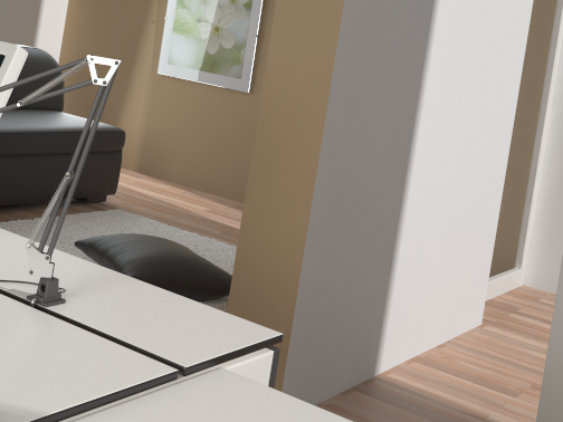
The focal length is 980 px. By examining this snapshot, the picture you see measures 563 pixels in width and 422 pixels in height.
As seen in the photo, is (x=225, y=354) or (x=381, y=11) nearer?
(x=225, y=354)

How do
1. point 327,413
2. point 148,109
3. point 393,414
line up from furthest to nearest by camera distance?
point 148,109
point 393,414
point 327,413

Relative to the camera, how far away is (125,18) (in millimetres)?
7233

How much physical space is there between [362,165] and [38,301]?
5.89 ft

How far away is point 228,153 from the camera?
6.83 meters

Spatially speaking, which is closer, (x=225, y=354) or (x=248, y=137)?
(x=225, y=354)

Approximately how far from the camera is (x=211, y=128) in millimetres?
6893

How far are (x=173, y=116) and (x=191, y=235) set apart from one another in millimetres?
1794

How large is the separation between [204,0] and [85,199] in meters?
1.77

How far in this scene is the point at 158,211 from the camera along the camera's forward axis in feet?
20.0

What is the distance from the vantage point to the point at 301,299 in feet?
10.7

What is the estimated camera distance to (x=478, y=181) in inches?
175

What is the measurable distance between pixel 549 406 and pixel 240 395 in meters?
1.58

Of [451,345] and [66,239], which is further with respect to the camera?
[66,239]

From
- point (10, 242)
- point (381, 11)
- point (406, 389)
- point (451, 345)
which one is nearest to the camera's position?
point (10, 242)

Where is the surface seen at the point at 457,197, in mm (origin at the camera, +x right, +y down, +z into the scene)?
(744, -65, 4267)

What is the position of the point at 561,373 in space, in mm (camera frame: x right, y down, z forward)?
(781, 440, 2930)

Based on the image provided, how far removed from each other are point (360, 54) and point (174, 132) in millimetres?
3967

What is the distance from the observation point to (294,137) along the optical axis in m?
3.20

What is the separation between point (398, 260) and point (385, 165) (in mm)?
447

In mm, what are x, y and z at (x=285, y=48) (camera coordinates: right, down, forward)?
(14, -526, 3189)

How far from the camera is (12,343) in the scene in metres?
1.61

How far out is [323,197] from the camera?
3.24 m
